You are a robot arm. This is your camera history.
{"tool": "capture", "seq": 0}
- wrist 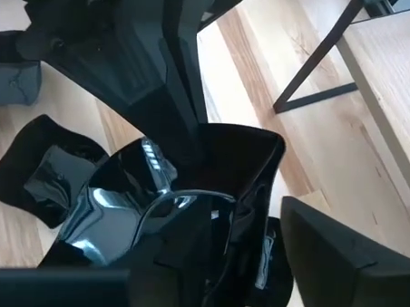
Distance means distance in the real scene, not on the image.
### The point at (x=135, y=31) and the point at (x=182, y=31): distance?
29 millimeters

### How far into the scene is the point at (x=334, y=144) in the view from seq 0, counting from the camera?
356 millimeters

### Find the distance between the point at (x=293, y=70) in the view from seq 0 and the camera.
381 millimeters

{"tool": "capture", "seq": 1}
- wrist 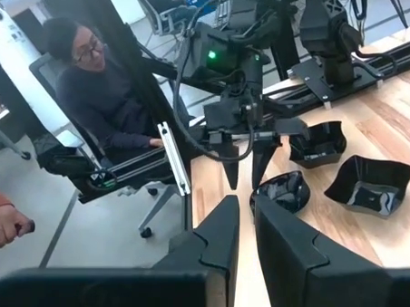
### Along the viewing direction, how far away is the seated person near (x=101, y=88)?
1250 millimeters

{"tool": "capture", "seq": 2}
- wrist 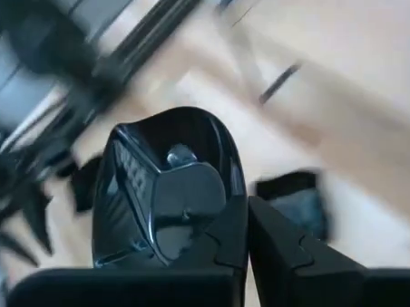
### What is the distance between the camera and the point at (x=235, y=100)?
464 millimeters

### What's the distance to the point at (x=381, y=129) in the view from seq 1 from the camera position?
476 millimeters

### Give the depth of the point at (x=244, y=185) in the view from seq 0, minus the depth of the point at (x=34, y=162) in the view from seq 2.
-483 millimeters

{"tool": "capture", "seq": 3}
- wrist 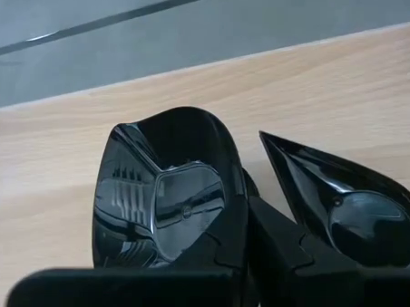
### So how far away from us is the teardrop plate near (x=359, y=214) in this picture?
135 millimeters

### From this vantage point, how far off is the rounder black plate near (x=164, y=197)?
134 millimeters

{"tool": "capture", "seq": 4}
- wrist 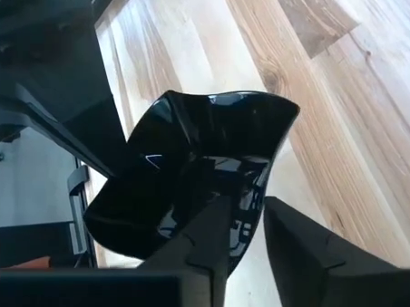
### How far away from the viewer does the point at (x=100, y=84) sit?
144 millimeters

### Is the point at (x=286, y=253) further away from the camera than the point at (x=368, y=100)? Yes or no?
no

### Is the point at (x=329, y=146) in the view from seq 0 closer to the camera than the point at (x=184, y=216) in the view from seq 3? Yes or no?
no

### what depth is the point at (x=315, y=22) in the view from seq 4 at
230 millimeters

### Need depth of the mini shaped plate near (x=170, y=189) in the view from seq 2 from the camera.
132 millimeters

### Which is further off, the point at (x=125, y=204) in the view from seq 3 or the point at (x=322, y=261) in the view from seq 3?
the point at (x=125, y=204) in the view from seq 3

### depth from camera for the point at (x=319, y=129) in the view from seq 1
494 millimeters

